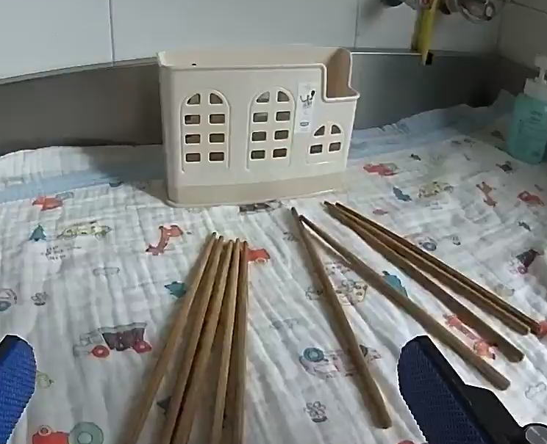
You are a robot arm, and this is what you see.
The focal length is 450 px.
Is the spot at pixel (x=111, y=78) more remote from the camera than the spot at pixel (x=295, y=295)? Yep
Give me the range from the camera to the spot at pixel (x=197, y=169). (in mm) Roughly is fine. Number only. 425
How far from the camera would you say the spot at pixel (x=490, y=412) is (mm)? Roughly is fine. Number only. 79
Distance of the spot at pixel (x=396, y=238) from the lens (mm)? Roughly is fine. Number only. 419
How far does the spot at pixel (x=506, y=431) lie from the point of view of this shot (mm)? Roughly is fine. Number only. 72
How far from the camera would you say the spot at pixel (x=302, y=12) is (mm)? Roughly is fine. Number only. 549
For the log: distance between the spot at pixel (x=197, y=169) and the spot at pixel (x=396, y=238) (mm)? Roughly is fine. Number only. 200
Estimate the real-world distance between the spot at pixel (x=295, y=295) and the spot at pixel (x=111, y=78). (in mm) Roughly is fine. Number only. 316
